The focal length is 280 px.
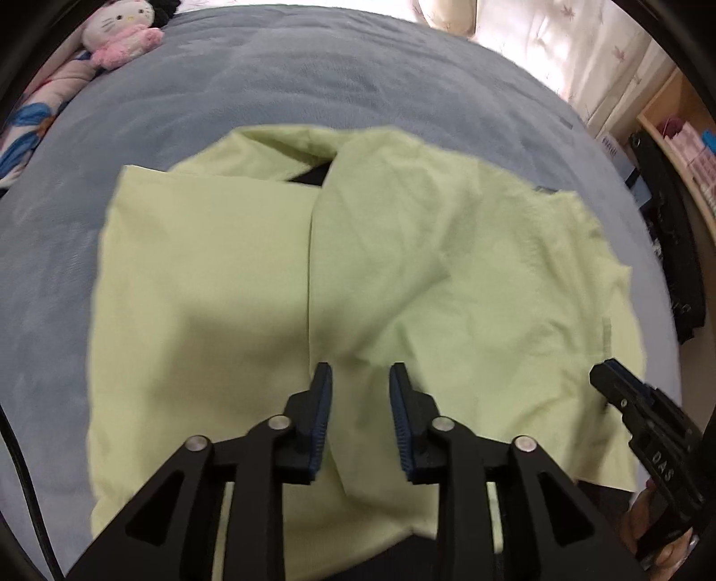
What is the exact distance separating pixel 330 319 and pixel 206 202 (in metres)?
0.11

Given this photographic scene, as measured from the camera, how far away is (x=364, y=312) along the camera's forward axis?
0.420 feet

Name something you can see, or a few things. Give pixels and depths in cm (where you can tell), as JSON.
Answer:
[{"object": "large pale green garment", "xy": [403, 268], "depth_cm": 13.4}, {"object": "wooden shelf", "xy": [674, 98]}, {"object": "blue-grey bed cover", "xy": [268, 72]}]

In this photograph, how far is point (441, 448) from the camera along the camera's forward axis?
7.2 cm

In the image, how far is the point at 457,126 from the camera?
0.842 ft

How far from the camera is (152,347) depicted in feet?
0.37

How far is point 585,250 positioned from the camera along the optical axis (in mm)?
183

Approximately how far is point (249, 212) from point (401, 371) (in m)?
0.12

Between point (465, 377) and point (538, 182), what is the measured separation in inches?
11.07

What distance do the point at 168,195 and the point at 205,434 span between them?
0.15m

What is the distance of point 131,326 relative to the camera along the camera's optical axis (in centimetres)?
11.3

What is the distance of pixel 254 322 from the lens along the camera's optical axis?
13.3cm

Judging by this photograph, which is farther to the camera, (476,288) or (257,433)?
(476,288)

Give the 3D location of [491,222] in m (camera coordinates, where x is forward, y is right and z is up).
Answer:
(0.180, 0.100, 0.060)

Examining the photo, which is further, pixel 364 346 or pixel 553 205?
pixel 553 205

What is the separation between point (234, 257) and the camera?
14.0cm

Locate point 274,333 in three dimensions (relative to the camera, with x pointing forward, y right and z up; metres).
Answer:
(0.134, -0.041, -0.015)

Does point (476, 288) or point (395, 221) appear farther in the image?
point (476, 288)
